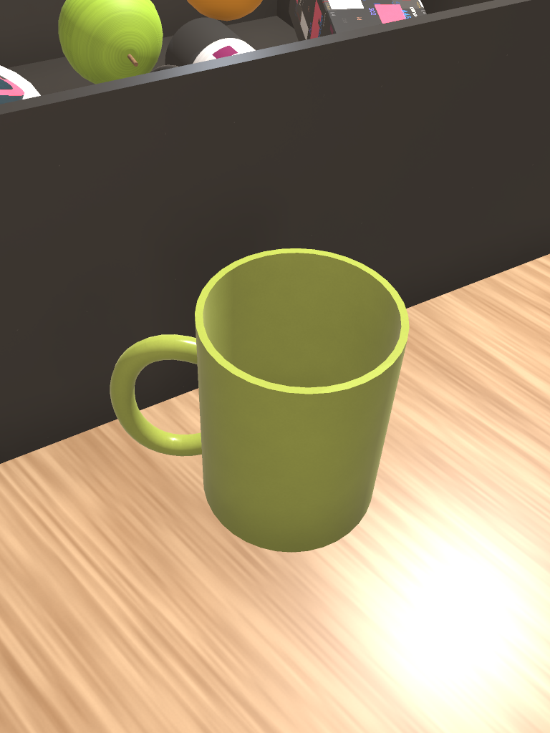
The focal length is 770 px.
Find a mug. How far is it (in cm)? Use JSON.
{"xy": [276, 434], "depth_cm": 28.0}
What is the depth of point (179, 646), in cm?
30.7
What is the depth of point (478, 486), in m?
0.366
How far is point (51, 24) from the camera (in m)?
0.633
